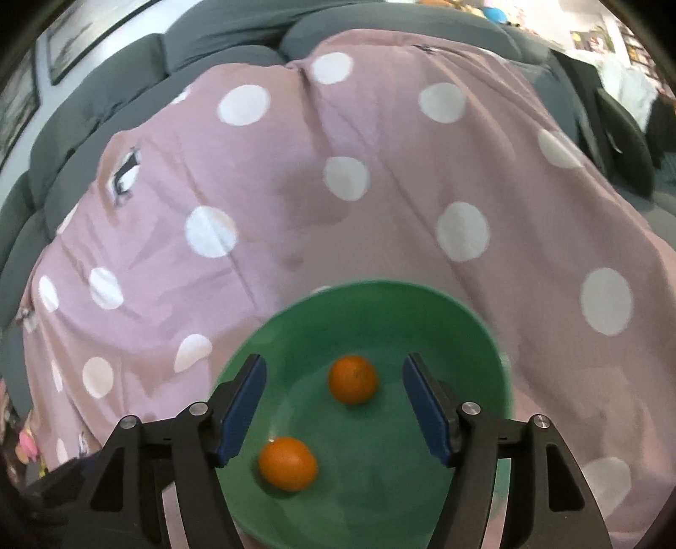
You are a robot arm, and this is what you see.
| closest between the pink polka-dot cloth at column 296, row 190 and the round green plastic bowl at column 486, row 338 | the round green plastic bowl |
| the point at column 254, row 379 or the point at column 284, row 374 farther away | the point at column 284, row 374 |
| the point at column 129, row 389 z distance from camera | 28 centimetres |
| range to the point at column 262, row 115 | 27 centimetres |
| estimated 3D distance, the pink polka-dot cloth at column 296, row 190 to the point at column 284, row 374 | 23 centimetres |
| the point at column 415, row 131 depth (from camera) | 29 centimetres |
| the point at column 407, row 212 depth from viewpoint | 31 centimetres |
